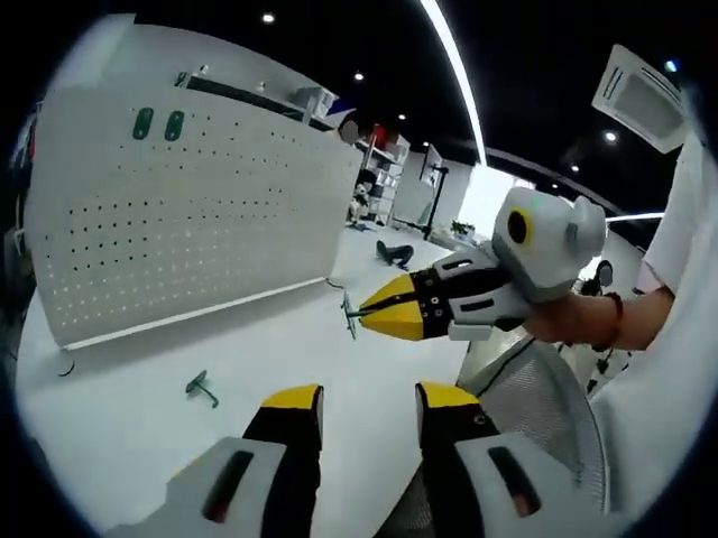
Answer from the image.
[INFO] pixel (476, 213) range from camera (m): 5.04
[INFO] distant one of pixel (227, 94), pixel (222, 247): pixel (227, 94)
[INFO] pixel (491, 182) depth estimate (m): 4.78
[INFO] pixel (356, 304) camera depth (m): 0.59
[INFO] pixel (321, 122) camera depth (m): 2.51
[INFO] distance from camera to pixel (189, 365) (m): 0.25
